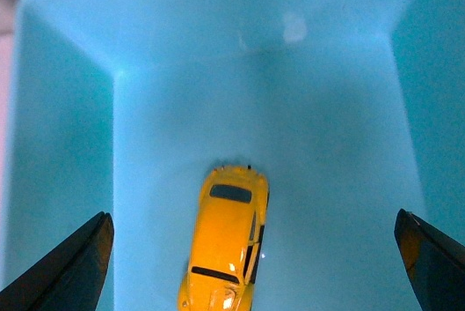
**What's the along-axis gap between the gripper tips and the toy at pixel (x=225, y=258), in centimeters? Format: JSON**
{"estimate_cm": 6}

